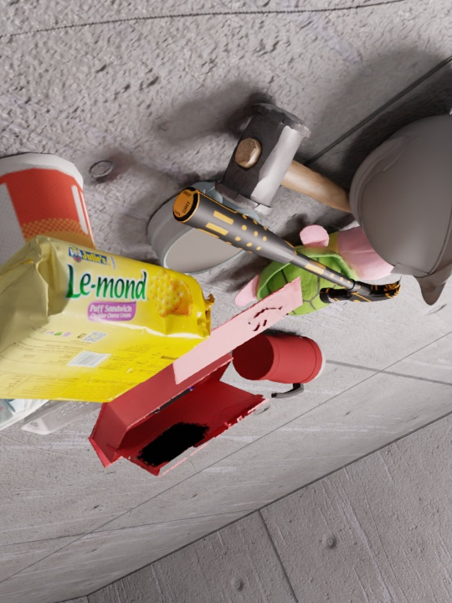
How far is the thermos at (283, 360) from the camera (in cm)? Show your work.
Edges: (232, 363), (324, 363)
Actual size across the line of sight ≈ 15.2 cm
Size in pixels = 324 − 232 = 92 px
Focal length ≈ 770 px
Distance = focal length × actual size / size in pixels = 770 × 15.2 / 92 = 127.2 cm
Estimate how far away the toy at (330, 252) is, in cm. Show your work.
Edges: (234, 300), (370, 244)
Actual size across the line of sight ≈ 19.6 cm
Size in pixels = √((370 − 234)² + (300 − 244)²) = 147 px
Distance = focal length × actual size / size in pixels = 770 × 19.6 / 147 = 102.7 cm
